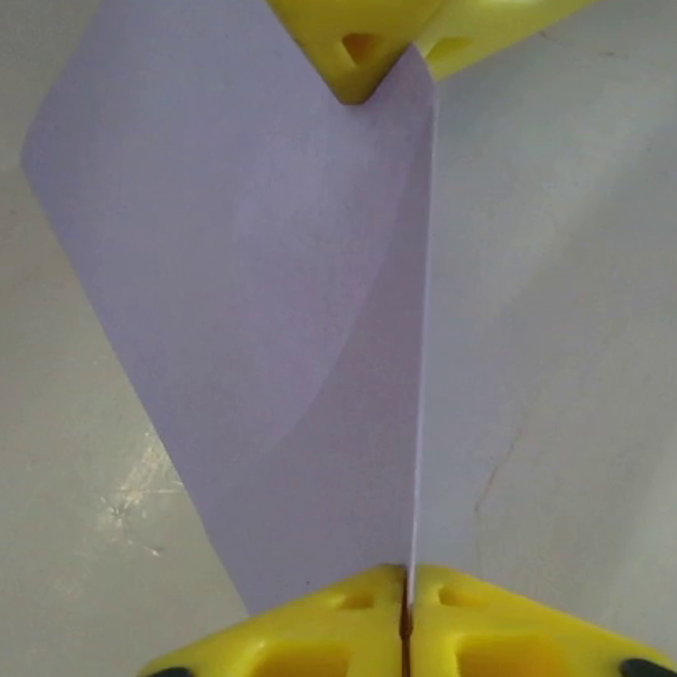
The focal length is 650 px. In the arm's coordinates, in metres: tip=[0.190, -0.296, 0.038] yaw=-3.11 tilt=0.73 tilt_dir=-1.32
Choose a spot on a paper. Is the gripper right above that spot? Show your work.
Paper: pixel (239, 216)
Spot straight below the gripper: (434, 583)
Gap right in the image ≈ -0.039 m
Gap up in the image ≈ 0.073 m
Image right, in the arm's axes = (cos(yaw), sin(yaw)) = (cos(-3.11), sin(-3.11)) = (-1.000, -0.032)
Image up, in the arm's axes = (-sin(yaw), cos(yaw)) = (0.032, -1.000)
Move = gap right × image right + gap up × image up = -0.039 × (-1.000, -0.032) + 0.073 × (0.032, -1.000) = (0.041, -0.072) m
Goal = tip + move = (0.190, -0.296) + (0.041, -0.072) = (0.231, -0.368) m
Length of the move = √(0.041² + (-0.072)²) = 0.083 m
Lined up (within 0.02 m)? 0.083 ≥ 0.02, so no
